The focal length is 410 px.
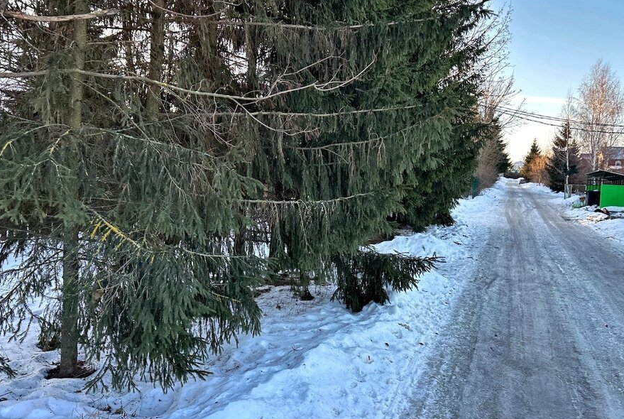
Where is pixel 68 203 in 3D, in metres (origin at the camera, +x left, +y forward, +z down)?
(1.77, 2.92, -0.04)

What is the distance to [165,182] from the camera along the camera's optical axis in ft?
11.4

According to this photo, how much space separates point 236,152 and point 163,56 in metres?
1.41

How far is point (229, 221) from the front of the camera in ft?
12.5

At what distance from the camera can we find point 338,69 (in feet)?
16.5

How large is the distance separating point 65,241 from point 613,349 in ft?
20.1

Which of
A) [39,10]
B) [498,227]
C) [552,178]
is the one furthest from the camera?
[552,178]

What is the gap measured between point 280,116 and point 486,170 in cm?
3574

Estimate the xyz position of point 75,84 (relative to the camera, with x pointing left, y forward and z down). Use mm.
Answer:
(2153, 3690, -1131)

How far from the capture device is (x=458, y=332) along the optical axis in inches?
219

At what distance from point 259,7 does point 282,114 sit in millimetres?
1208

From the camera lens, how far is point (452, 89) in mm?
9173

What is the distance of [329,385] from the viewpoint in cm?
385

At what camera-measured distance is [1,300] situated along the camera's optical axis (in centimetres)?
373

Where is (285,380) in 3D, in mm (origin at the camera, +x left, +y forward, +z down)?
(249, 3784, 1610)

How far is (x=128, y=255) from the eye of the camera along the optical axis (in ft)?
10.3

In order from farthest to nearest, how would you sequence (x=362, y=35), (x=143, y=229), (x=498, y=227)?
(x=498, y=227), (x=362, y=35), (x=143, y=229)

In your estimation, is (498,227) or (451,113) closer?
(451,113)

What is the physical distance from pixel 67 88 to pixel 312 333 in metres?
3.71

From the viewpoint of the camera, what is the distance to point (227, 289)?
12.9 feet

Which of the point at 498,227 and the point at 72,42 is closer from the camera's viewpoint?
the point at 72,42

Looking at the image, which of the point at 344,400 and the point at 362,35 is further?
the point at 362,35

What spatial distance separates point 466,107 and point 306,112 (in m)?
6.69
